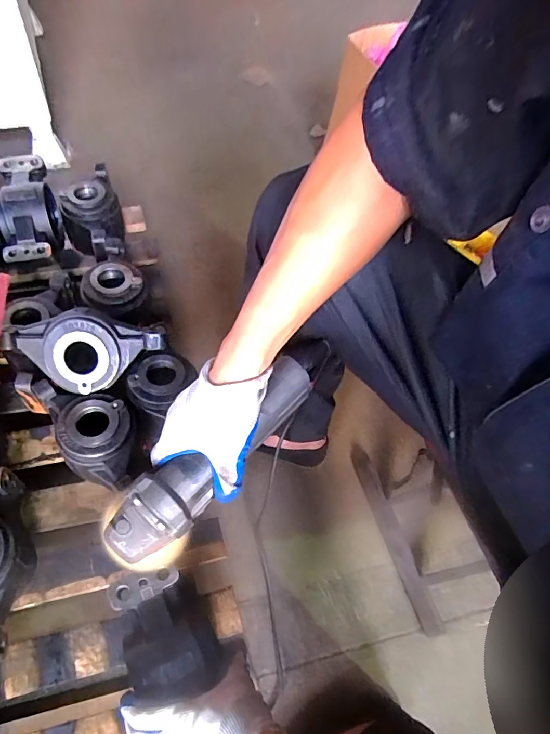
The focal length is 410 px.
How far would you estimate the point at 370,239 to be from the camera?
37.4 centimetres

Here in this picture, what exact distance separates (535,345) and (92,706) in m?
0.652

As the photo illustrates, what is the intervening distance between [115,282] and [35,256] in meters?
0.170

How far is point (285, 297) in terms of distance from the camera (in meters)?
0.360

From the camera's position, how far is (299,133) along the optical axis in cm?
163.7

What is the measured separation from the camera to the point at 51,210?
0.842 metres

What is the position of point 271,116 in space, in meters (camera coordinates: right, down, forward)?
(-0.040, -0.794, 1.578)

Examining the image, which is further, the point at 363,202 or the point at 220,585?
the point at 220,585

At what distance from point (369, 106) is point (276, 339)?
16.9 centimetres

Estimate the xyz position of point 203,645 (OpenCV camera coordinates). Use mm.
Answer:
(-78, 299, 377)

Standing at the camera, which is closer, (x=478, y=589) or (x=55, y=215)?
(x=478, y=589)

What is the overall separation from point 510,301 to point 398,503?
0.526 metres

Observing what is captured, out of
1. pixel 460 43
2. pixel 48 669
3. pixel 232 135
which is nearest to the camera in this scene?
pixel 460 43

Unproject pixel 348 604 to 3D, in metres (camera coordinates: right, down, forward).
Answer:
(0.116, 0.397, 0.620)

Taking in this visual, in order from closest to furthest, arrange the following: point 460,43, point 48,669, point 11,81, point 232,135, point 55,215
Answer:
point 460,43 → point 48,669 → point 55,215 → point 11,81 → point 232,135

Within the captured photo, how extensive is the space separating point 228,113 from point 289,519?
4.324ft

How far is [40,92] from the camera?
1.095 metres

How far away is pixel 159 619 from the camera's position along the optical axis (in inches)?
15.69

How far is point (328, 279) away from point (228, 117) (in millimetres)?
1308

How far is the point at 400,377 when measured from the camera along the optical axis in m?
0.496

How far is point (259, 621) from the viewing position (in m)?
0.576

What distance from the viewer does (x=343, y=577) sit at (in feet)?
2.119

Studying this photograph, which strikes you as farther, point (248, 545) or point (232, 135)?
point (232, 135)
